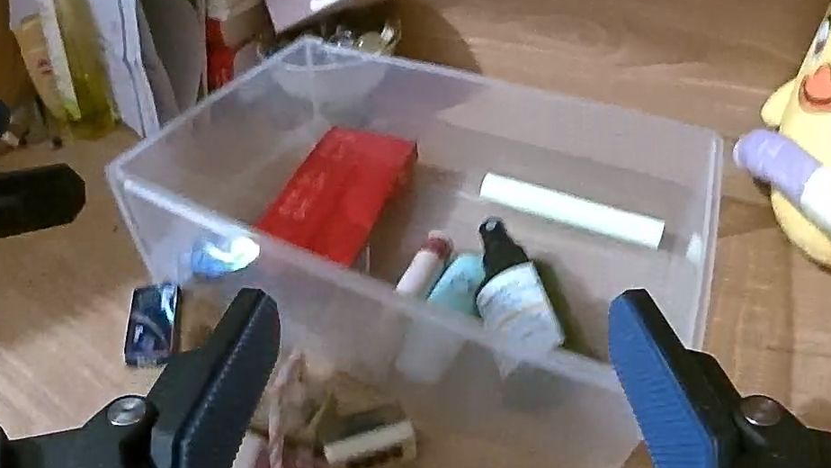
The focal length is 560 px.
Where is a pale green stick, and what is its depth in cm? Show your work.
Pixel: (572, 224)
Endpoints: (481, 185), (662, 237)
Size in pixels = √((662 − 481)² + (237 − 185)²) = 188 px
Real size ≈ 10.9 cm
Distance = focal length × real size / size in pixels = 560 × 10.9 / 188 = 32.5 cm
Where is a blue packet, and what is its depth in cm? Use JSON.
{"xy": [154, 323], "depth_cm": 24.4}
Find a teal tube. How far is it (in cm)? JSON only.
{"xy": [460, 278], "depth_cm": 26.2}
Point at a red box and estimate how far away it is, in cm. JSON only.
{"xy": [343, 197], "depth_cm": 29.2}
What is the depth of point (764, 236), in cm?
30.2
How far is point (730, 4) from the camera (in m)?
0.34
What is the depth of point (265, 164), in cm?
33.1
